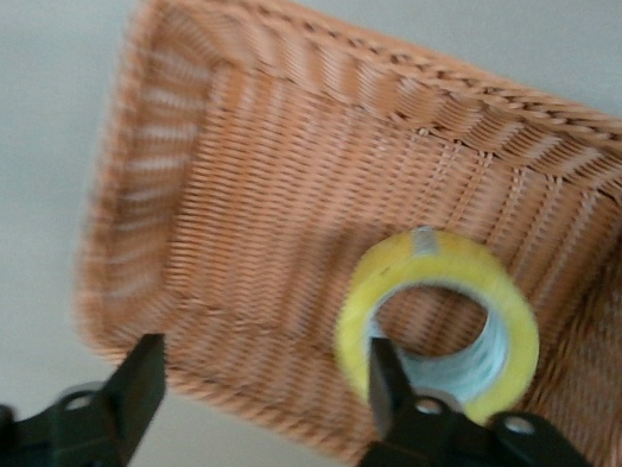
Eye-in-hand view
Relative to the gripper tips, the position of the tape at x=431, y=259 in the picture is higher.
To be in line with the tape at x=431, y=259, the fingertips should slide 8.6 cm right.
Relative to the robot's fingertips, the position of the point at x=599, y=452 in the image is lower.
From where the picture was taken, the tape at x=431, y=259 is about 25.7 cm away.
